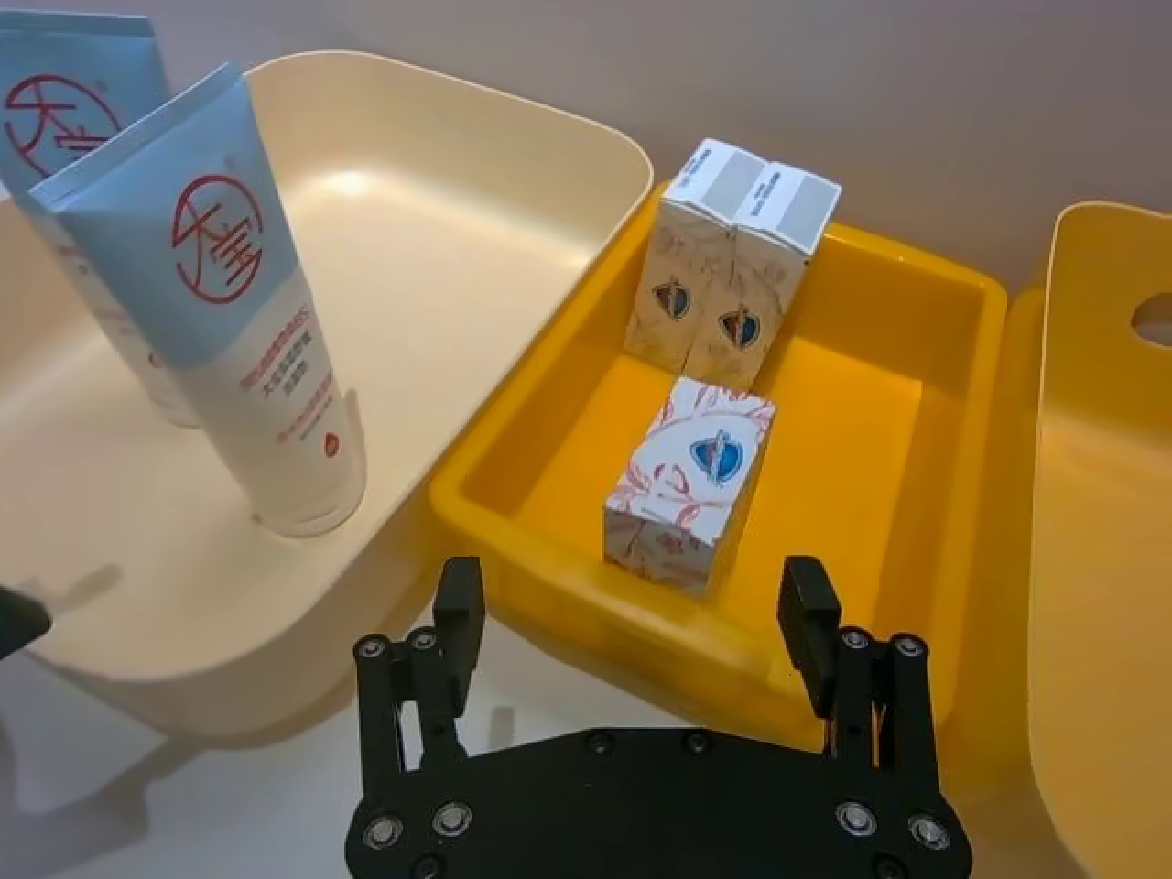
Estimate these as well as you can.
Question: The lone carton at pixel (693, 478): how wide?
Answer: 3.7cm

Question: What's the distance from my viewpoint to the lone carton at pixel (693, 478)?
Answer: 21.7cm

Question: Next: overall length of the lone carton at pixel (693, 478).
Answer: 6.7cm

